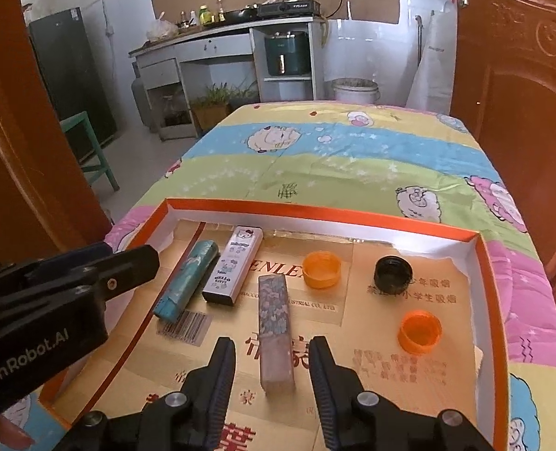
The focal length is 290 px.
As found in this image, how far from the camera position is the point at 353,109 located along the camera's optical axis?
53.0 cm

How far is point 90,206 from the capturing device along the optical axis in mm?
295

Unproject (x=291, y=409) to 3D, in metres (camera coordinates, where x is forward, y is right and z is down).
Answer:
(0.142, 0.008, 0.108)

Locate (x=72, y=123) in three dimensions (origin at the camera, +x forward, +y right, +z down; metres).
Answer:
(1.120, -1.038, -0.581)

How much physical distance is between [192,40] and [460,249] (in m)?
1.817

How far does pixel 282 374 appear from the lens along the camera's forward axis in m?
0.145

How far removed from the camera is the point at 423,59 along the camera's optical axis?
115.3 cm

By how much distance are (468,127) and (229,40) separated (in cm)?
132.7

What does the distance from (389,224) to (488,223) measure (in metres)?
0.138

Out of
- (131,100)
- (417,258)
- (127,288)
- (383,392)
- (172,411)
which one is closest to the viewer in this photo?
(172,411)

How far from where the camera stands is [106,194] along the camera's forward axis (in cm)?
152.7

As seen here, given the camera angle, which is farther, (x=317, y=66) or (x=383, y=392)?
(x=317, y=66)

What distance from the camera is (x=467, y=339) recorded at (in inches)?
6.26

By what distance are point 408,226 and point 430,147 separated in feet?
0.810

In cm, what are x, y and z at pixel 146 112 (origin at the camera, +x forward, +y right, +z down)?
(205.0, -106.0, -97.1)

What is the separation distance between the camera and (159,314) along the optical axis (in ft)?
0.643

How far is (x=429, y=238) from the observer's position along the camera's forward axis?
0.218 meters

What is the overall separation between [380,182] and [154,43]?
6.026 ft

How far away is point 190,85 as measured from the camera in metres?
1.719

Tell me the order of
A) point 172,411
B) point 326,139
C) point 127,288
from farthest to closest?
point 326,139
point 127,288
point 172,411

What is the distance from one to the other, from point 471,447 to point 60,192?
0.372m

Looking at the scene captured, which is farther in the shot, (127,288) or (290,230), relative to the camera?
(290,230)

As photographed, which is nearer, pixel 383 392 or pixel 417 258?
pixel 383 392
